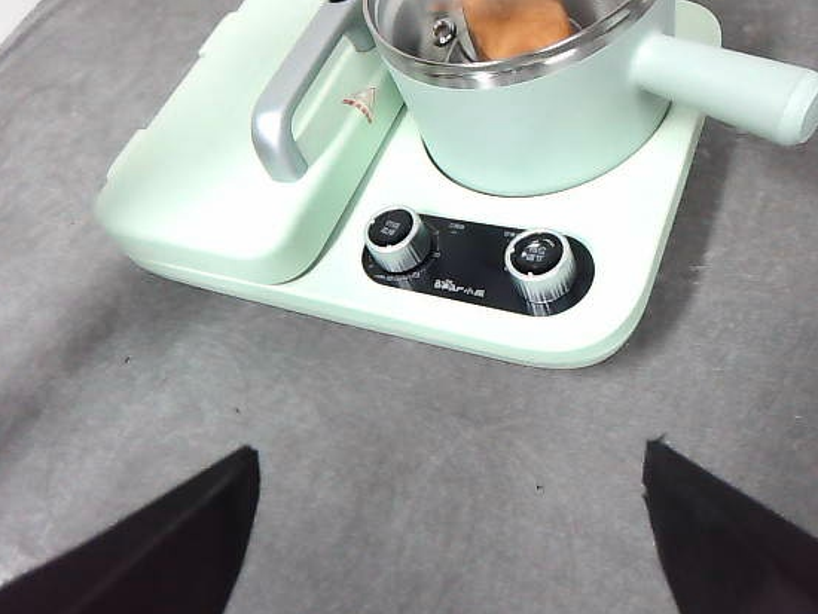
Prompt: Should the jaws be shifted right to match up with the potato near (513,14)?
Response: Yes.

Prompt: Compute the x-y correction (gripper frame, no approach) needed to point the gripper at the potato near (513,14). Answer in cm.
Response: 3.1 to the right; 8.6 up

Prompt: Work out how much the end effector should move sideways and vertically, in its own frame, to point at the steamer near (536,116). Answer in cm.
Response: 4.1 to the right; 4.0 up

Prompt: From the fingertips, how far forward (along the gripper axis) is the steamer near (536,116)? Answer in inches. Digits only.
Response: 9.1

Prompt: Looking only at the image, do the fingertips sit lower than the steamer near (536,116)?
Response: Yes.

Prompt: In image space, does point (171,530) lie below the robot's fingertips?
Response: Yes.

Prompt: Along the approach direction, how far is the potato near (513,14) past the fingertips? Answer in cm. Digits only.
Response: 25.6

